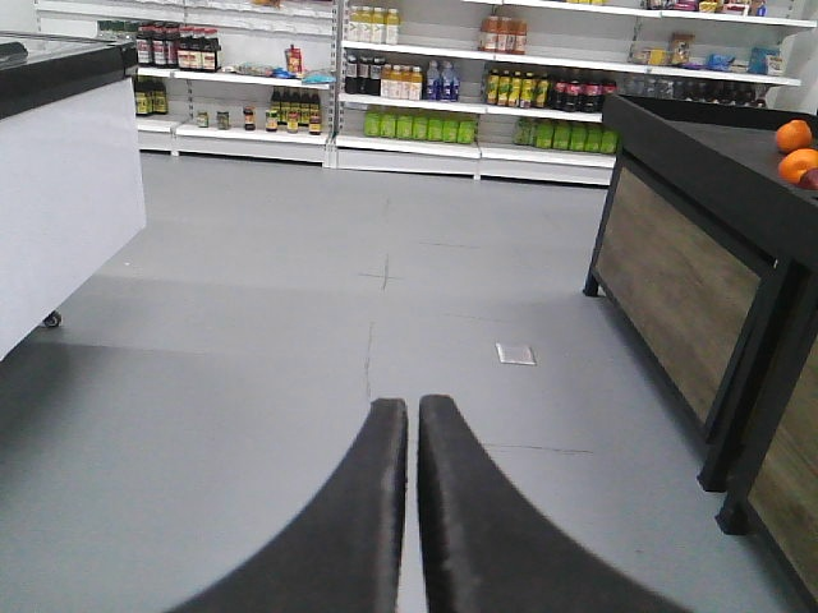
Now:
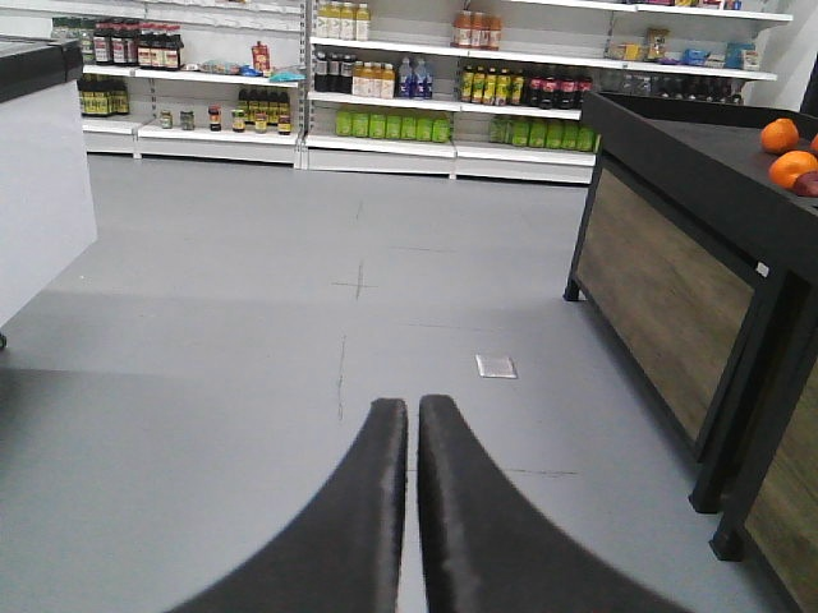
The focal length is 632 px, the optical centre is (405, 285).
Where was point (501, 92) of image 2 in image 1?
[526, 95]
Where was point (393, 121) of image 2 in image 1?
[419, 123]
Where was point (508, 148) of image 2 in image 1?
[532, 150]
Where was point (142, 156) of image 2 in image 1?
[179, 153]
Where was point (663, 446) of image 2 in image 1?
[675, 430]
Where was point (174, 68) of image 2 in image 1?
[211, 70]
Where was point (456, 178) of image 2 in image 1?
[481, 178]
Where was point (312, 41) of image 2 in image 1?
[343, 45]
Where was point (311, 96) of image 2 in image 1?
[341, 98]
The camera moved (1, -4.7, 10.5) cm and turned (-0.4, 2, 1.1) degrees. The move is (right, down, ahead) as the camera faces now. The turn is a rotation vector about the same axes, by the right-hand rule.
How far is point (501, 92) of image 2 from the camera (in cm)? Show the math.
In image 1: (526, 95)
Lens distortion: small
Without the rotation = (526, 95) rotated by (0.4, -2, -1.1) degrees = (500, 89)
Shift in y = 89 - 92 = -3 px, too small to triangulate
Depth ≈ 377.0 cm
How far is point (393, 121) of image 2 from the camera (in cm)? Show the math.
In image 1: (419, 123)
Lens distortion: small
Without the rotation = (419, 123) rotated by (0.4, -2, -1.1) degrees = (394, 118)
Shift in y = 118 - 121 = -3 px, too small to triangulate
Depth ≈ 387.6 cm
